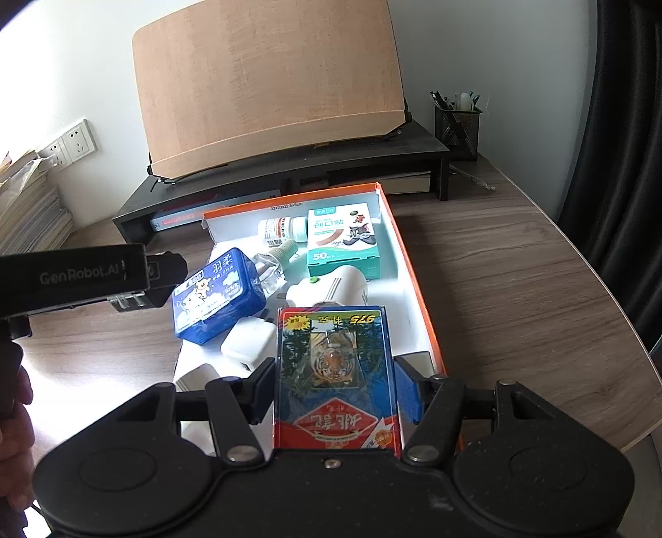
(1) How far off is the bandage box @ (343, 244) from whoever took this picture? No need to be exact.
Solution: Roughly 30 cm.
(2) Distance, the point at (88, 273) to the white plug @ (245, 345)? No need to be exact.
Solution: Roughly 17 cm.
(3) What's the distance between the point at (336, 386) and the blue floss case @ (217, 296)? No need to be exact.
Solution: Roughly 17 cm.
(4) What's the distance from my viewpoint to the white bottle @ (281, 230)? No need to be exact.
Solution: Roughly 34 cm.
(5) please estimate depth for the white plug @ (245, 345)
No need to be exact.
Solution: Roughly 24 cm.
(6) How far from the camera would you say the blue floss case @ (217, 296) is? No need to be exact.
Solution: Roughly 26 cm.
(7) Which has the lower depth value, the point at (431, 159) or the point at (97, 254)?
Solution: The point at (97, 254).
(8) I need to know which is nearer the camera, the point at (336, 386) or the point at (204, 92).
Solution: The point at (336, 386).
